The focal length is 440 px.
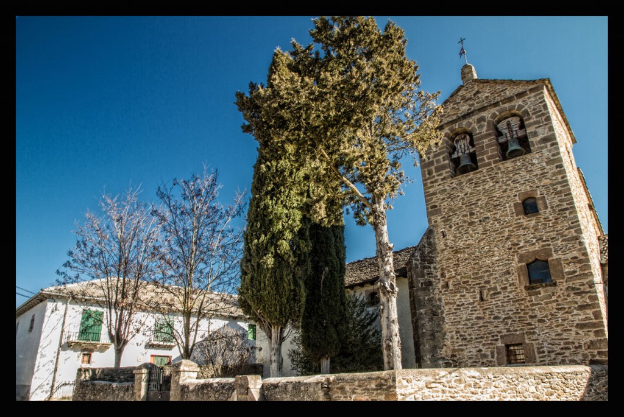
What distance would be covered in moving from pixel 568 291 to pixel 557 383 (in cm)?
329

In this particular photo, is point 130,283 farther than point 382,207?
Yes

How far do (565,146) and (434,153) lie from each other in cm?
396

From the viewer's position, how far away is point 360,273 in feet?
59.6

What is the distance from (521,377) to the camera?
28.1ft

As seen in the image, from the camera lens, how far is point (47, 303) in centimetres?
1966

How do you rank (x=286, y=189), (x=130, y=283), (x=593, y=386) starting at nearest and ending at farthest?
1. (x=593, y=386)
2. (x=286, y=189)
3. (x=130, y=283)

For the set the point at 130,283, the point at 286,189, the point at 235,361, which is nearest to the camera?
the point at 286,189

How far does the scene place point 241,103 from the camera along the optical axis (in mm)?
12945

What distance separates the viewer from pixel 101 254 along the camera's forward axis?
16.2 m

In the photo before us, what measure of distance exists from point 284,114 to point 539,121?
7.81 m

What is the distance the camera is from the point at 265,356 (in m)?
19.3

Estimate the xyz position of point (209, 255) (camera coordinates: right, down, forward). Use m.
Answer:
(-3.56, 1.64, 15.29)

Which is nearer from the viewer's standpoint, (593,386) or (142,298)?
(593,386)

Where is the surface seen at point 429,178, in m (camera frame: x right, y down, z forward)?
(3.95, -1.02, 14.66)

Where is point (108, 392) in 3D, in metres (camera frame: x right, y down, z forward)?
(-6.40, 5.80, 13.80)

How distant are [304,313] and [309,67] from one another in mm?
7633

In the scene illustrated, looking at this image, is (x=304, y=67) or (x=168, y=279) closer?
(x=304, y=67)

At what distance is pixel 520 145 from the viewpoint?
13.6m

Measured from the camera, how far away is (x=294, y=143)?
39.1ft

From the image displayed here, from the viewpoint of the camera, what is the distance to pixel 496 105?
46.2 ft

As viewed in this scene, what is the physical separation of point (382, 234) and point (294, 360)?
7.79 metres

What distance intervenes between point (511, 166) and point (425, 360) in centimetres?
629
